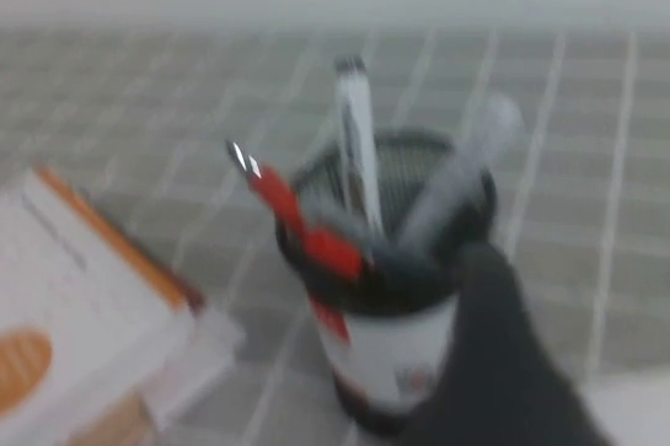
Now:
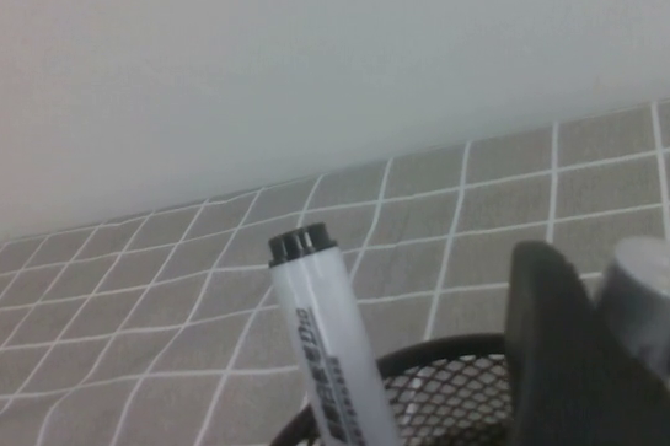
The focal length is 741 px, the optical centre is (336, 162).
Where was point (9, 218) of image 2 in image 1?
[57, 13]
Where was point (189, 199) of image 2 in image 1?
[212, 29]
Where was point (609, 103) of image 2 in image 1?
[537, 21]
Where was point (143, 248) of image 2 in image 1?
[173, 60]
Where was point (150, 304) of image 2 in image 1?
[182, 101]
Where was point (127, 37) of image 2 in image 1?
out of view
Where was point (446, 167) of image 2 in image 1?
[414, 44]
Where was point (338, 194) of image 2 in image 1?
[331, 49]
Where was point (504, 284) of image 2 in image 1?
[436, 128]
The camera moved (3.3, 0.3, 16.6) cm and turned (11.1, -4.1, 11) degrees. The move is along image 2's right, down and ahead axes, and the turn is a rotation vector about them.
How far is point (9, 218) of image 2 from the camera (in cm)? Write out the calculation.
In image 1: (57, 13)
Lens distortion: small
Without the rotation = (57, 13) rotated by (-11.1, 4.1, -11) degrees = (110, 208)
Shift in x = 110 - 9 = 101 px
Pixels from centre = 110 - 336 = -226 px
Depth = (focal length × move right - pixels from centre × move ahead) / shift = (741 × 3.3 - (-226) × 16.6) / 101 = (2445.3 - (-3751.6)) / 101 = 6196.9 / 101 = 61.4 cm
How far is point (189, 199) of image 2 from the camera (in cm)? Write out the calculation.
In image 1: (212, 29)
Lens distortion: small
Without the rotation = (212, 29) rotated by (-11.1, 4.1, -11) degrees = (258, 194)
Shift in x = 258 - 189 = 69 px
Pixels from centre = 258 - 336 = -78 px
Depth = (focal length × move right - pixels from centre × move ahead) / shift = (741 × 3.3 - (-78) × 16.6) / 69 = (2445.3 - (-1294.8)) / 69 = 3740.1 / 69 = 54.2 cm
